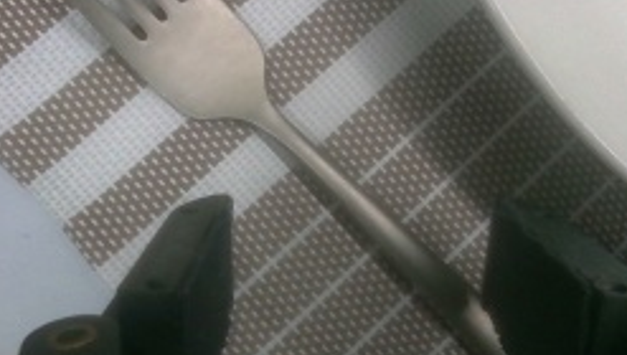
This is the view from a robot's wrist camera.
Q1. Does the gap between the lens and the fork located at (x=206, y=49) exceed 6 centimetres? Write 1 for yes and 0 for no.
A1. 1

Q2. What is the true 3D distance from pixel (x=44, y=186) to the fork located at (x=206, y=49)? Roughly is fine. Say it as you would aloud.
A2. five centimetres

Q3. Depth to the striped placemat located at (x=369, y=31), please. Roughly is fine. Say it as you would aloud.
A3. thirteen centimetres

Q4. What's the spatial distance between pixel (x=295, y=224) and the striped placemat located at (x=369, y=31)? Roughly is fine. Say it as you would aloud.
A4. five centimetres

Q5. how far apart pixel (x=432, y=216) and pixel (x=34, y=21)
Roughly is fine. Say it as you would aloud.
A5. ten centimetres

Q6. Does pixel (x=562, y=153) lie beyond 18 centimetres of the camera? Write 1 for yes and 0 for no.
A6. 0

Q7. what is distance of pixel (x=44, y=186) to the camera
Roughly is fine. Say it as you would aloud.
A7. twelve centimetres

